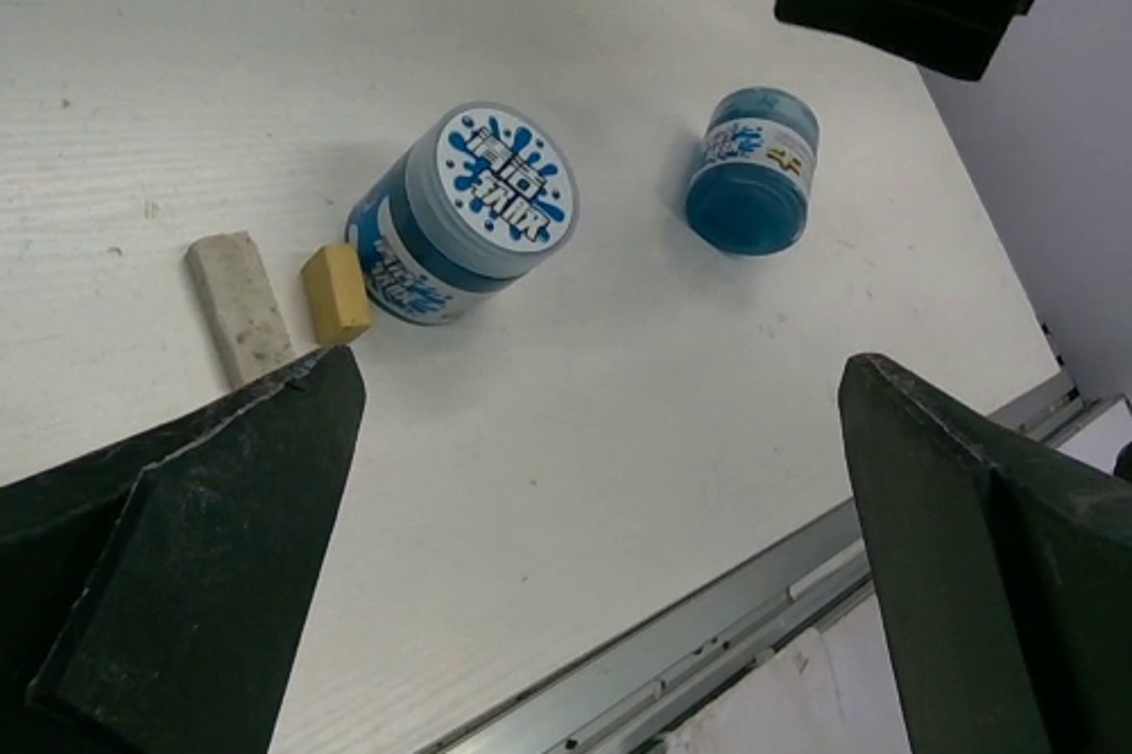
Which horizontal direction in the camera image points from the grey eraser toward the splash-print lid: left or right? -> right
From the camera's view, which of left or right makes the statement 'the splash-print lid lies to the ___ of the grey eraser' untrue? -> left
